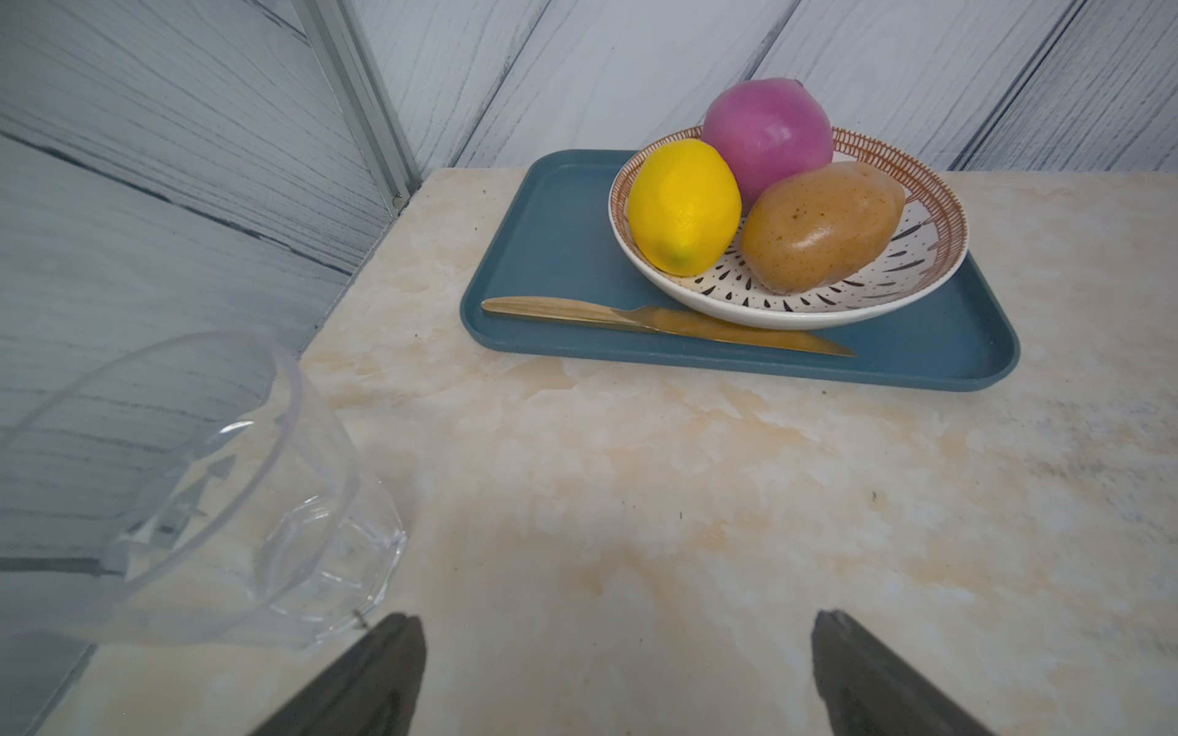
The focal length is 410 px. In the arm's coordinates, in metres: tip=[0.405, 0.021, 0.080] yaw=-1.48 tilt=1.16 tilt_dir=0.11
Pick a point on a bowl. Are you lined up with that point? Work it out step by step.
Bowl: at (922, 256)
Where the gripper would land if it went straight down: (610, 669)
Error right in the picture ≈ 0.171 m
Error up in the picture ≈ 0.170 m
Picture right, in the arm's axes = (cos(yaw), sin(yaw)) = (cos(-1.48), sin(-1.48)) = (0.091, -0.996)
Picture up, in the arm's axes = (-sin(yaw), cos(yaw)) = (0.996, 0.091)
Move = error right × picture right + error up × picture up = 0.171 × (0.091, -0.996) + 0.170 × (0.996, 0.091) = (0.185, -0.155) m
Target = tip + move = (0.405, 0.021) + (0.185, -0.155) = (0.590, -0.134) m
Distance to move = √(0.185² + (-0.155)²) = 0.241 m
Lined up (within 0.02 m)? 0.241 ≥ 0.02, so no
